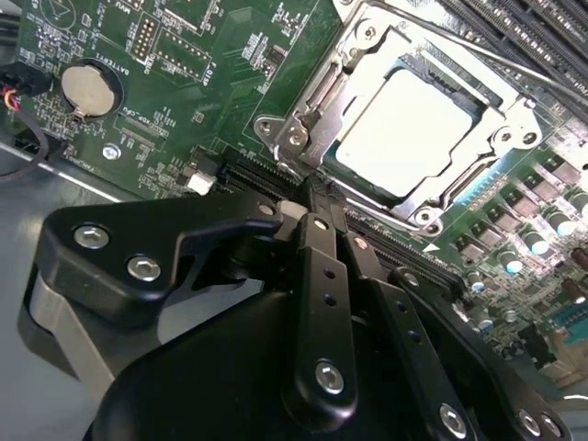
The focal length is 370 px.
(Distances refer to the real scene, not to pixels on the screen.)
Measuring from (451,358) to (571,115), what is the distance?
11.3 centimetres

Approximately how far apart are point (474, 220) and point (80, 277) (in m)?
0.17

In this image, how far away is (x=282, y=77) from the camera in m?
0.14

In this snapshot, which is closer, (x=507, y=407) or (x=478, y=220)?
(x=507, y=407)

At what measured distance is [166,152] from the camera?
16.0 centimetres

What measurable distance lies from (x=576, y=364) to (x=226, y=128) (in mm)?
222

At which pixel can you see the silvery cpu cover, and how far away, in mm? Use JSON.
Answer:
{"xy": [500, 137], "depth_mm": 143}

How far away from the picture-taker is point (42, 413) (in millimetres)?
243

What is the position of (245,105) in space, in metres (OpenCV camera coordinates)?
(-0.019, -0.046, 0.146)

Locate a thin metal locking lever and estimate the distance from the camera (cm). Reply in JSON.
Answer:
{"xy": [514, 63], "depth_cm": 13.1}

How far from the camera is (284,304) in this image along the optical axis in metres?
0.08

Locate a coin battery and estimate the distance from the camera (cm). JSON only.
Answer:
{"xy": [91, 91], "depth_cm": 14.0}

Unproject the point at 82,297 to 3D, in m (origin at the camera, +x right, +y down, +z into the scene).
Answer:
(-0.039, 0.014, 0.067)

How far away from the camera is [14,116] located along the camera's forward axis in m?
0.15

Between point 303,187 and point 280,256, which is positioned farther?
point 303,187

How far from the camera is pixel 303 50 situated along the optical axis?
0.13 m

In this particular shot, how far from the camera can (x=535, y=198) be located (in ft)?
0.54

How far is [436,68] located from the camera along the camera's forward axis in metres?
0.13

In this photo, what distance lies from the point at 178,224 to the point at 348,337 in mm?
46

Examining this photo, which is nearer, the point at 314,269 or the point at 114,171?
the point at 314,269
